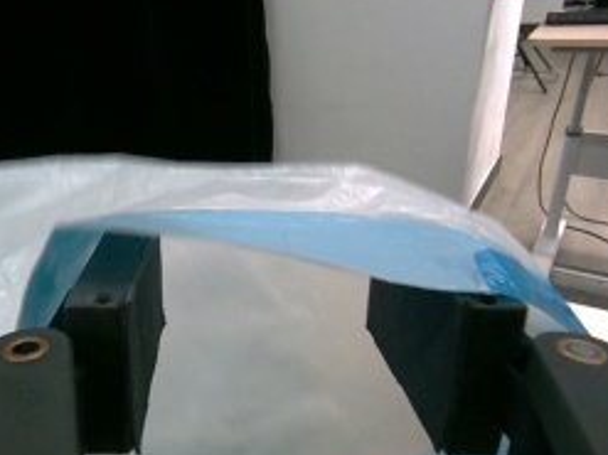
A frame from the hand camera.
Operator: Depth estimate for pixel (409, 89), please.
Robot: It's 183 cm away.
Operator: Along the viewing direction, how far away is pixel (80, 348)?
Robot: Its depth is about 7 cm.
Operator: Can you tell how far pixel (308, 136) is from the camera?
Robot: That's 201 cm.
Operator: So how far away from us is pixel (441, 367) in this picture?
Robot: The camera is 8 cm from pixel (441, 367).
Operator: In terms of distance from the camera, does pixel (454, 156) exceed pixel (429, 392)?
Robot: yes
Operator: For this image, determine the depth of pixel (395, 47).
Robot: About 179 cm.
